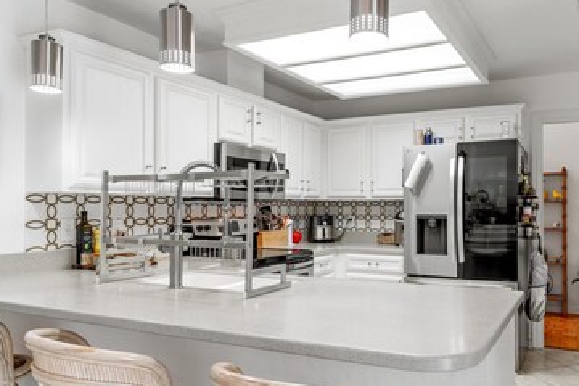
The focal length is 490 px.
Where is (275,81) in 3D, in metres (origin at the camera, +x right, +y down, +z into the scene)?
(-0.10, -1.07, 4.83)

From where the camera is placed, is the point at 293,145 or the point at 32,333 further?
the point at 293,145

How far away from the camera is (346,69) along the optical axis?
9.95 ft

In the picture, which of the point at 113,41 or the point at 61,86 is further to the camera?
the point at 113,41

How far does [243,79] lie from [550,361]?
3449 mm

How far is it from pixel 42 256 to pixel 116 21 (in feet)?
5.00

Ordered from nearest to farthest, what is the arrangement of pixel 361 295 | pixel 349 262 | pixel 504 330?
pixel 504 330, pixel 361 295, pixel 349 262

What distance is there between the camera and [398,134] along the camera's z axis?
449 cm

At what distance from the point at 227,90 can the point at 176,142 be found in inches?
24.4

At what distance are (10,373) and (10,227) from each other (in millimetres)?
1074

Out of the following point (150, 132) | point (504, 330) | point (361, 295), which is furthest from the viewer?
point (150, 132)

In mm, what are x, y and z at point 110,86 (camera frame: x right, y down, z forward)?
(-967, -587, 2916)

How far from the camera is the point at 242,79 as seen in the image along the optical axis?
3.98 m

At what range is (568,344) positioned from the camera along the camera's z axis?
4.34m

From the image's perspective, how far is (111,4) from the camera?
10.1 ft

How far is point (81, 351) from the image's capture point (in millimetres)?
1409

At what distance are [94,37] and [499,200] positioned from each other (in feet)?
9.74

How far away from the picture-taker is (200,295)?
1.96 meters

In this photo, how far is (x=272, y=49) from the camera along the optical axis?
285 centimetres

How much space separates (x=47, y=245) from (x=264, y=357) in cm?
178

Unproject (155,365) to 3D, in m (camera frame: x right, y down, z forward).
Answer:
(-0.36, 0.47, 1.40)

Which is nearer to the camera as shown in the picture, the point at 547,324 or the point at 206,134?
the point at 206,134

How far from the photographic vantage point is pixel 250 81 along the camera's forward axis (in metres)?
4.06
